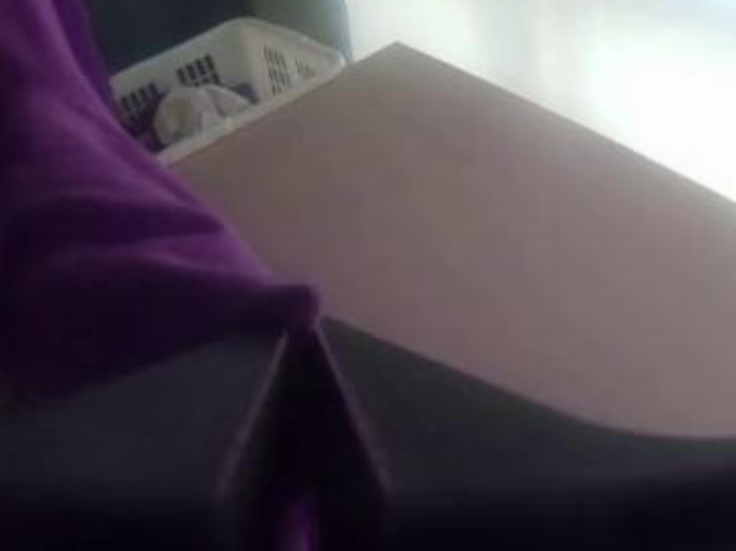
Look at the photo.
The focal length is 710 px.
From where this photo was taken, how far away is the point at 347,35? ~60.3 in
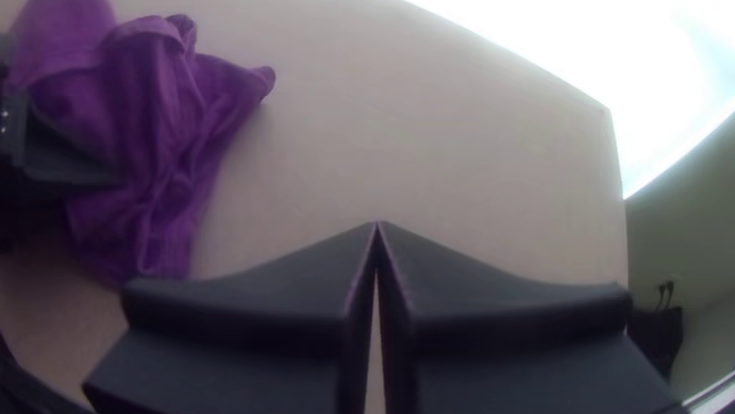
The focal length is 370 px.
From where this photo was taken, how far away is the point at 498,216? ~11.4 in
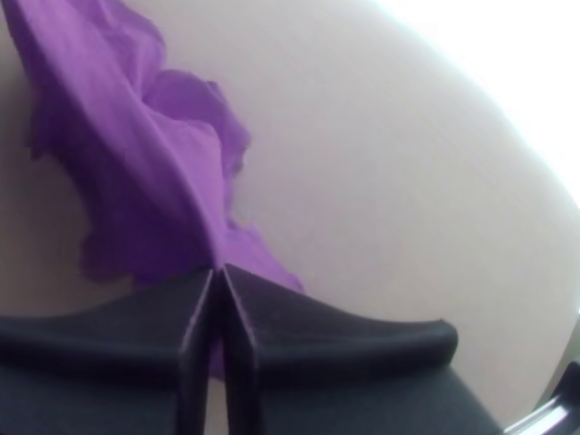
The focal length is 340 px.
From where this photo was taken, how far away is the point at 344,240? ~12.5 in
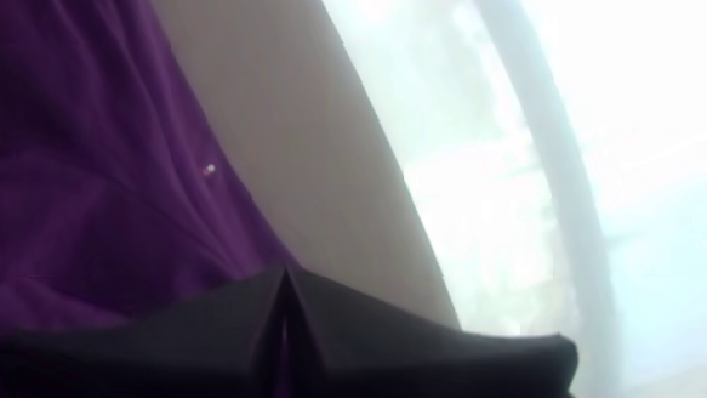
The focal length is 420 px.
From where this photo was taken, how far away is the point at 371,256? ~13.4 in
